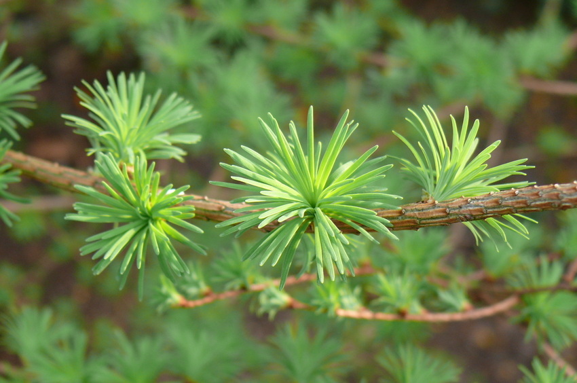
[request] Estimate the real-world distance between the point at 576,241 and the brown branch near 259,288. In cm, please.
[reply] 11.4 centimeters
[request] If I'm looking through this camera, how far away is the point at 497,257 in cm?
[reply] 22.4 centimeters
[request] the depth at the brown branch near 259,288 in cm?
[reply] 18.2 centimeters
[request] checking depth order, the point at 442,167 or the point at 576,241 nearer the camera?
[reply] the point at 442,167
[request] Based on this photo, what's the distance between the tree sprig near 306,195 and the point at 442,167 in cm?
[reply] 3.4 centimeters
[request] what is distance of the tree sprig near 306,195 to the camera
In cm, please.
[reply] 13.9 centimeters
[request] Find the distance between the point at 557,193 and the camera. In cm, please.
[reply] 13.2 centimeters
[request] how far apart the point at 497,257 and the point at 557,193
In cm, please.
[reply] 9.7 centimeters
